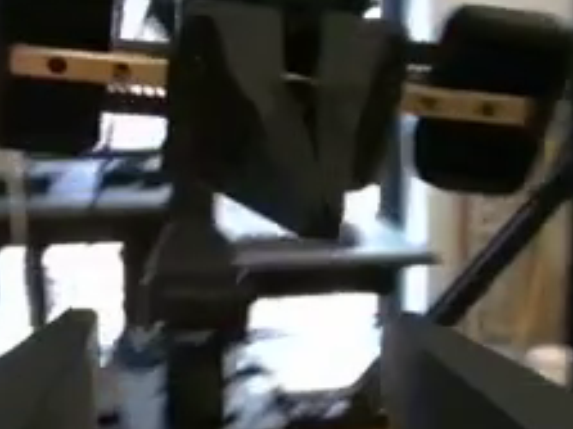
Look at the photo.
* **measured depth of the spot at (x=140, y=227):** 110.1 centimeters.
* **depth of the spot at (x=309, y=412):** 72.0 centimeters.
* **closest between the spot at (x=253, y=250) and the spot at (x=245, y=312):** The spot at (x=245, y=312).
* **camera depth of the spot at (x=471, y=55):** 28.0 centimeters.
